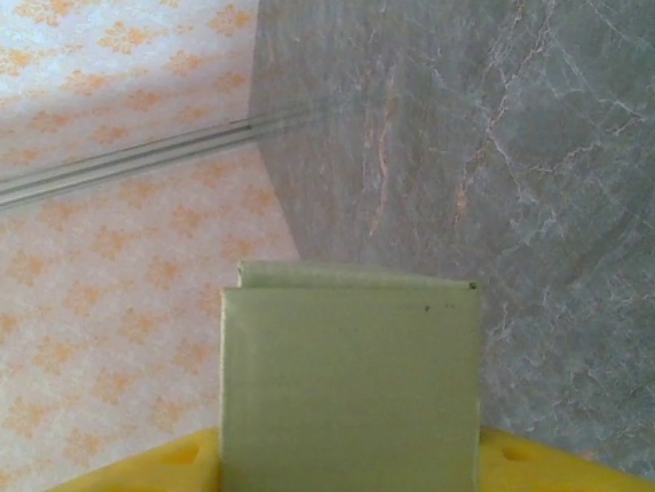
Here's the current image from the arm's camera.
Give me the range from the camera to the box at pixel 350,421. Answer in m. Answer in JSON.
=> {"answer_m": 0.077}
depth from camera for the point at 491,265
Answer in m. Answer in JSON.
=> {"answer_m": 0.327}
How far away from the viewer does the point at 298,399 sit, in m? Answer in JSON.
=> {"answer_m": 0.077}
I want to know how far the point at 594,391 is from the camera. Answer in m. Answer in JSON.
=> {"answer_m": 0.270}
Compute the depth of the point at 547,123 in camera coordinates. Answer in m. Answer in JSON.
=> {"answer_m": 0.243}
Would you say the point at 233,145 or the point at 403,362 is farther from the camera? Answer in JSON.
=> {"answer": "point at 233,145"}
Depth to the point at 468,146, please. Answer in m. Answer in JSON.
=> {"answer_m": 0.311}
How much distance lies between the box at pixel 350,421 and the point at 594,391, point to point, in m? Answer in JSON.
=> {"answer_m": 0.244}
